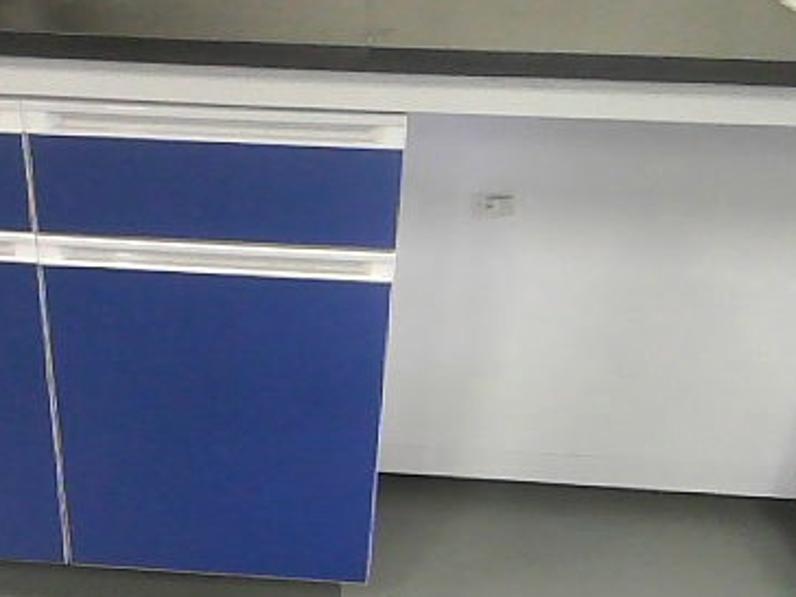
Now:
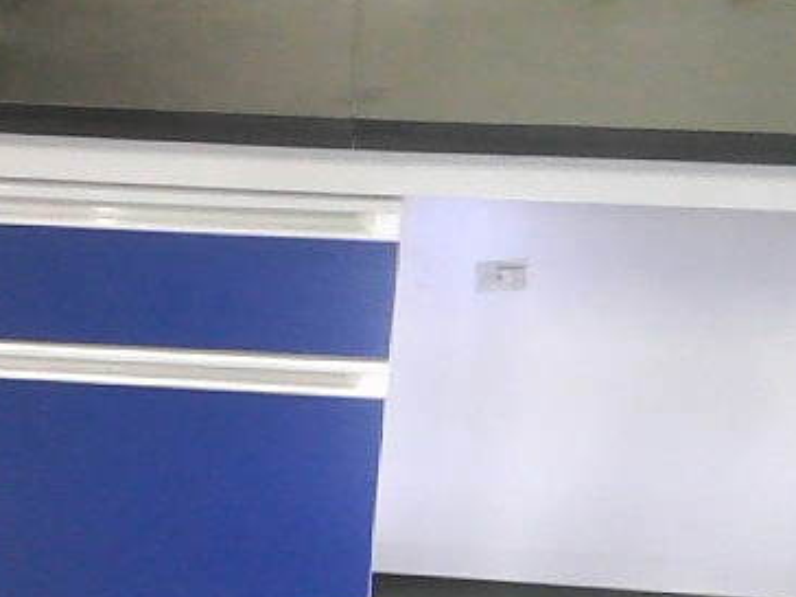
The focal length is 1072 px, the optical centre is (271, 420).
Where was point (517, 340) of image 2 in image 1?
[505, 261]
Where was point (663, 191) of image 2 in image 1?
[609, 105]
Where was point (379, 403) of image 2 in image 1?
[387, 287]
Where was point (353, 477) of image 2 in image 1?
[364, 352]
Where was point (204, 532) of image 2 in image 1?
[242, 400]
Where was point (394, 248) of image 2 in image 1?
[400, 155]
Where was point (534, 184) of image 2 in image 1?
[509, 100]
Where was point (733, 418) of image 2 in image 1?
[690, 330]
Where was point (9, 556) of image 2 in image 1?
[81, 422]
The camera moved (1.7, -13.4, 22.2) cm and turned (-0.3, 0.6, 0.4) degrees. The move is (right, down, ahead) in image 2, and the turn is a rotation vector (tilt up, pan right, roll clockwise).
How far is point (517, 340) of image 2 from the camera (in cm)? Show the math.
In image 1: (505, 261)
Lens distortion: small
Without the rotation = (505, 261) rotated by (0.3, -0.6, -0.4) degrees = (492, 254)
Parallax in y = 254 − 340 = -86 px
Pixels from centre = 254 − 420 = -166 px
Depth = (focal length × move down − pixels from centre × move ahead) ÷ parallax = (1072 × (-13.4) − (-166) × 22.2) ÷ (-86) = (-14364.8 − (-3685.2)) ÷ (-86) = -10679.6 ÷ (-86) = 124.2 cm
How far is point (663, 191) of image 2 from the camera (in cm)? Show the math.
In image 1: (609, 105)
Lens distortion: small
Without the rotation = (609, 105) rotated by (0.3, -0.6, -0.4) degrees = (595, 98)
Parallax in y = 98 − 191 = -93 px
Pixels from centre = 98 − 420 = -322 px
Depth = (focal length × move down − pixels from centre × move ahead) ÷ parallax = (1072 × (-13.4) − (-322) × 22.2) ÷ (-93) = (-14364.8 − (-7148.4)) ÷ (-93) = -7216.4 ÷ (-93) = 77.6 cm
